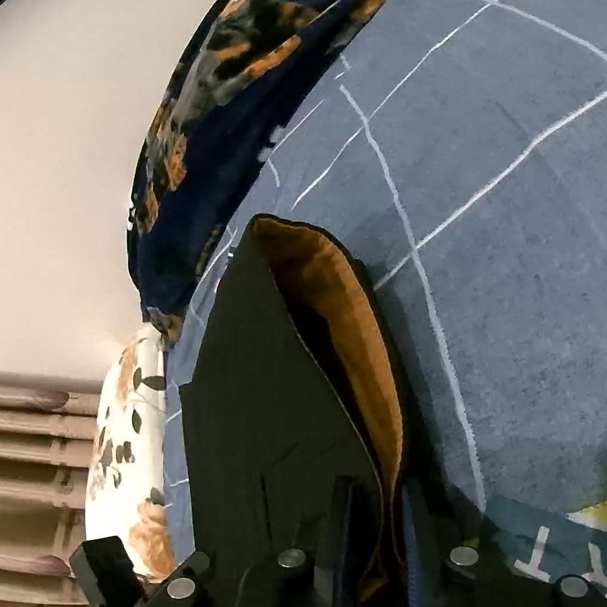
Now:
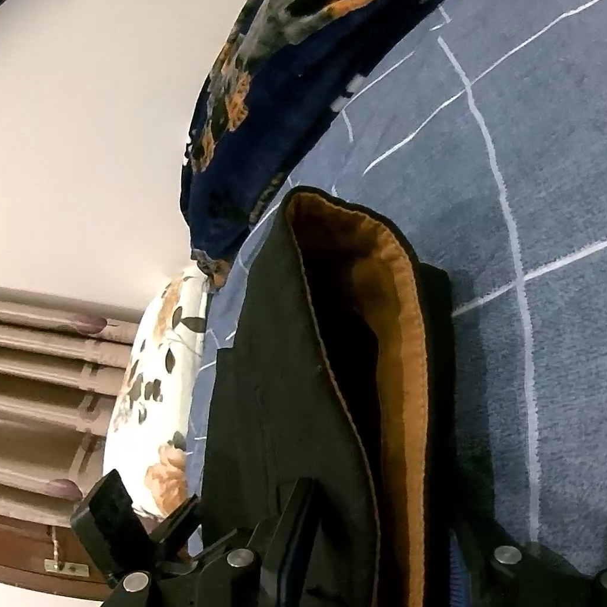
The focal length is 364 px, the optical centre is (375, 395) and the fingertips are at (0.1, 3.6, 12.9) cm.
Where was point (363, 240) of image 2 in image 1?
[306, 247]
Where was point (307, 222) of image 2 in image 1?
[265, 239]
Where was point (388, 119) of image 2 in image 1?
[307, 161]
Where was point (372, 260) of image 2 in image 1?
[314, 261]
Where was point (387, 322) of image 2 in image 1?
[335, 303]
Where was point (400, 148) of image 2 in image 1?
[319, 182]
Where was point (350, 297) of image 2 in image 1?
[299, 294]
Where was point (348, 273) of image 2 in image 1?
[295, 276]
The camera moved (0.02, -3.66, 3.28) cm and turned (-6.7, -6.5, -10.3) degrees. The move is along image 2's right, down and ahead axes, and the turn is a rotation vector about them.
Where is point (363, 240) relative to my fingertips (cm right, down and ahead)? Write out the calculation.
In image 1: (306, 247)
Lens distortion: too large to triangulate
Depth by eye: about 11.1 cm
Right of the camera: about -0.4 cm
Down from the camera: about -5.1 cm
Offset = (right, down, depth) - fingertips = (-0.4, -5.1, 11.1) - (0.1, 3.6, 12.9) = (-0.5, -8.7, -1.8) cm
Would the fingertips close on that exact spot? no
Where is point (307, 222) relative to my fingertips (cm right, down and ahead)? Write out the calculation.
In image 1: (265, 239)
Lens distortion: too large to triangulate
Depth by eye: about 11.0 cm
Right of the camera: about -2.3 cm
Down from the camera: about -5.8 cm
Offset = (right, down, depth) - fingertips = (-2.3, -5.8, 11.0) - (0.1, 3.6, 12.9) = (-2.4, -9.4, -1.9) cm
Would the fingertips close on that exact spot? no
